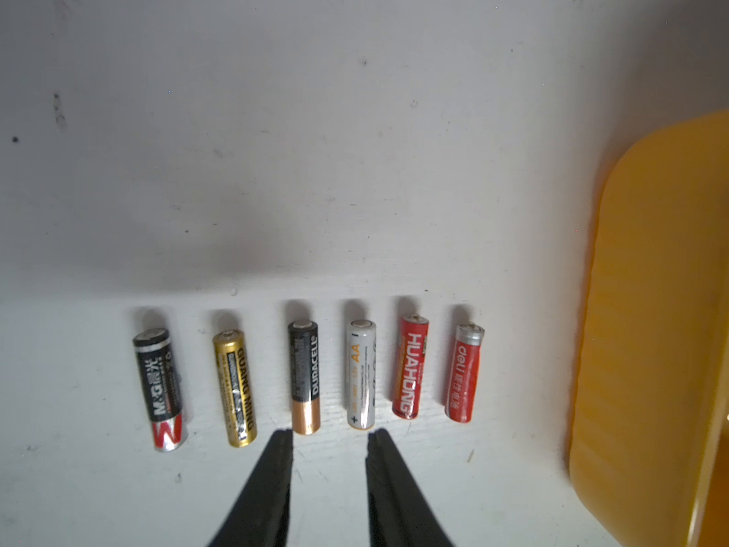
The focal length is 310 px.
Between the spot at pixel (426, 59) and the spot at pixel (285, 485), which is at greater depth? the spot at pixel (426, 59)
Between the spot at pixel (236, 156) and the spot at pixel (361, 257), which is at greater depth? the spot at pixel (361, 257)
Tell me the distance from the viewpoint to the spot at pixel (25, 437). 115 mm
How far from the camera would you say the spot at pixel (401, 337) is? 154 mm
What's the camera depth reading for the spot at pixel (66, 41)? 99 mm
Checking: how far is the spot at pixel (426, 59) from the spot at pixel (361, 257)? 89 mm
